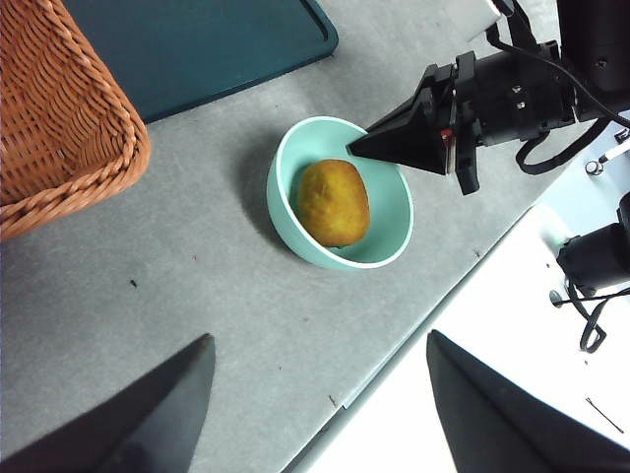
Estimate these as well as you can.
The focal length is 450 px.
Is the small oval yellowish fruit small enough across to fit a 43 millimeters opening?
Nope.
